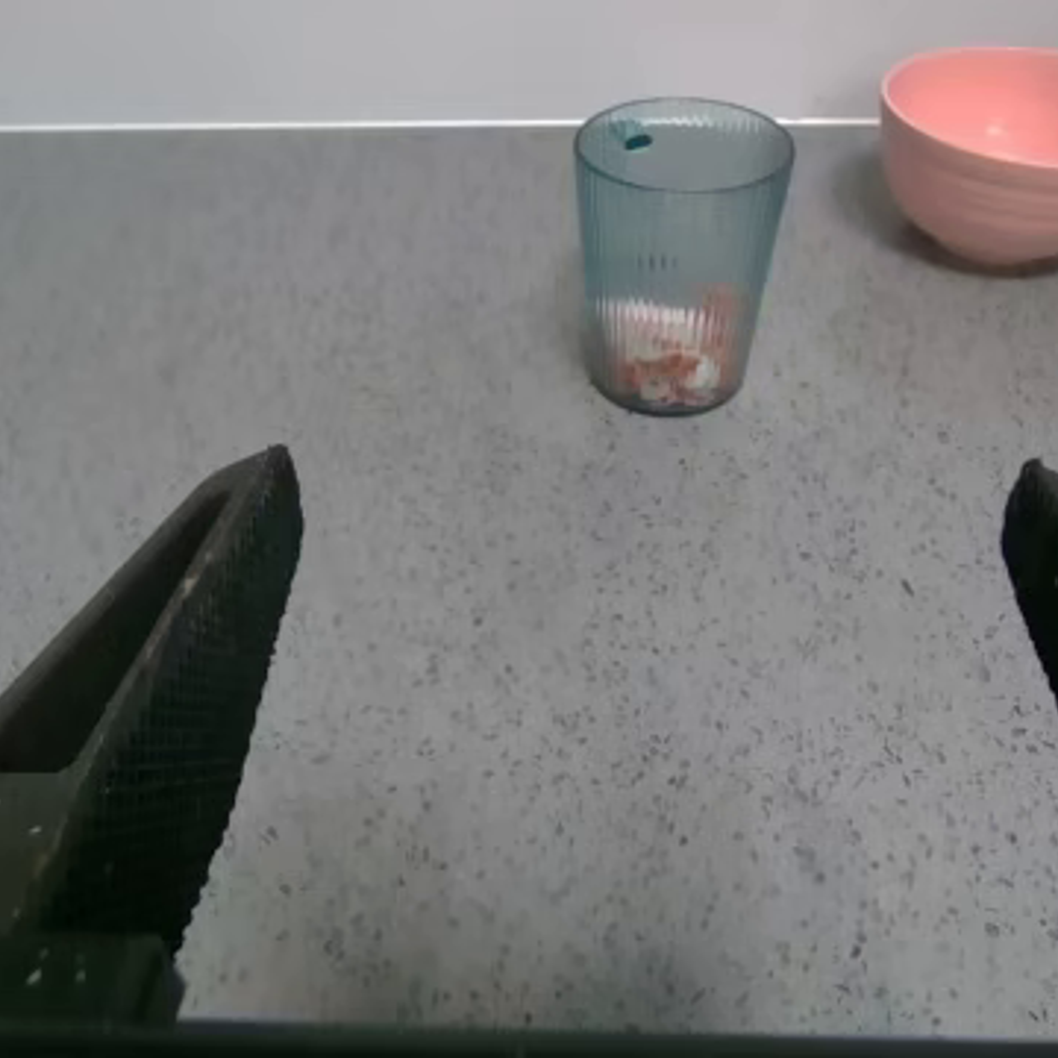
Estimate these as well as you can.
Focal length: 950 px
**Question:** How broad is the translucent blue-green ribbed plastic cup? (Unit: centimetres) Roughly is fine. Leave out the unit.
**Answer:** 7

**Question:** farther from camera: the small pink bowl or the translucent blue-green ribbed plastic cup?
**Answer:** small pink bowl

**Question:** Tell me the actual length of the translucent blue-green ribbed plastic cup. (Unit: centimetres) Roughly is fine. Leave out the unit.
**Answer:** 13

